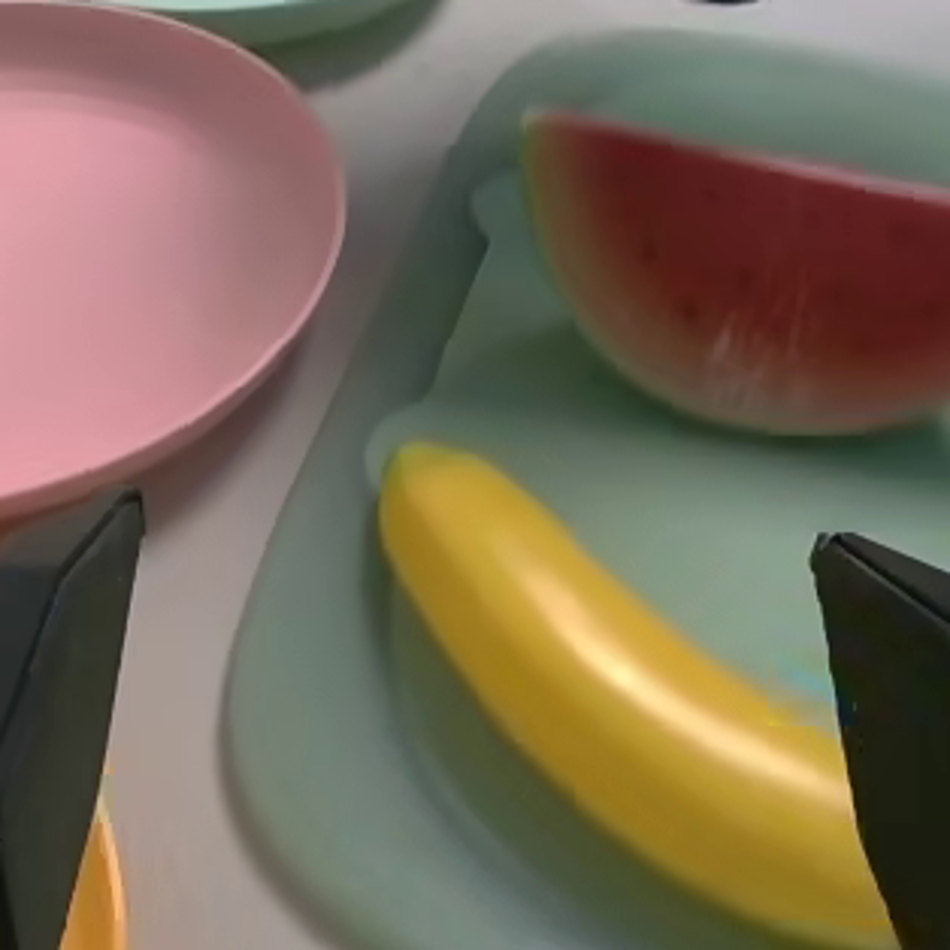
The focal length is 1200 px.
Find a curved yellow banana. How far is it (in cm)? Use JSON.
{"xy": [673, 754], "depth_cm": 20.8}
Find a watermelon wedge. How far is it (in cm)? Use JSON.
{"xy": [782, 294], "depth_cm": 26.9}
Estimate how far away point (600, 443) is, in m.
0.293
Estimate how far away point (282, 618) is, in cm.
26.2
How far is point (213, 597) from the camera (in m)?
0.267
